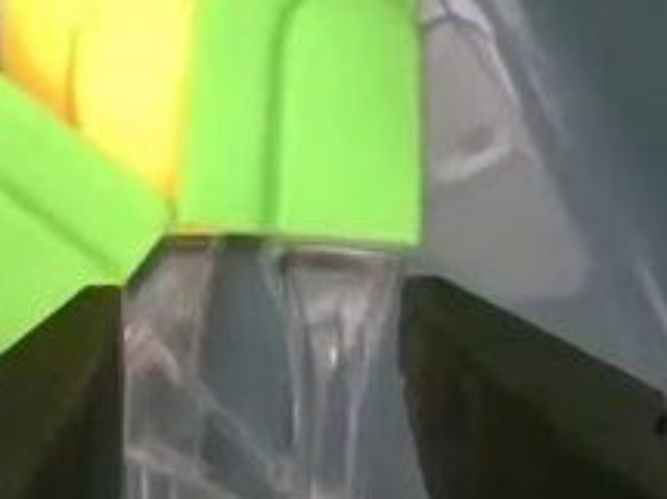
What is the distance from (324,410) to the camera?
0.460 ft

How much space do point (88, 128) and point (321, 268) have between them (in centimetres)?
3.7

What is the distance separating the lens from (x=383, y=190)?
5.09 inches

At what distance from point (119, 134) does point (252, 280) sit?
28 mm

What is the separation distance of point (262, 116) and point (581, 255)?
49 mm

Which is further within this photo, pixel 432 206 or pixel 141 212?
pixel 432 206

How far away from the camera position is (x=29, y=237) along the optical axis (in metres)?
0.113

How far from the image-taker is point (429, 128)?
142 millimetres

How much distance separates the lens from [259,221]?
125 millimetres

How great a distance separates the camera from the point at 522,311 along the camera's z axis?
0.144m

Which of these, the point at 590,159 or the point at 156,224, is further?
the point at 590,159

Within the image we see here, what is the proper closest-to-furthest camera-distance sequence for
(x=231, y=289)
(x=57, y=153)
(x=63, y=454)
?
(x=63, y=454), (x=57, y=153), (x=231, y=289)

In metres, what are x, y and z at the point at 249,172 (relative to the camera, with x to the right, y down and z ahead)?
(-0.011, -0.010, 0.126)

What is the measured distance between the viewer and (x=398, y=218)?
0.425 feet

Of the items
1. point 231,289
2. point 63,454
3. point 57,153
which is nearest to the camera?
point 63,454

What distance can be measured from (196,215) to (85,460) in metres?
0.048

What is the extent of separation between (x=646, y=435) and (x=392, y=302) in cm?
6.8

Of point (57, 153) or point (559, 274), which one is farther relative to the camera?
point (559, 274)

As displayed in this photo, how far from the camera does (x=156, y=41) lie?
0.419 feet

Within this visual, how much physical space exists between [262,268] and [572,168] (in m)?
0.045

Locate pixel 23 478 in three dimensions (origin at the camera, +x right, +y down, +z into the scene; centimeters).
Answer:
(-2.0, 1.5, 6.4)

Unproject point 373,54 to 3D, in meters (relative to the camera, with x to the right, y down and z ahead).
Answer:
(0.005, -0.025, 0.130)

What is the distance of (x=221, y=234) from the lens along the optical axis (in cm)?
12.8
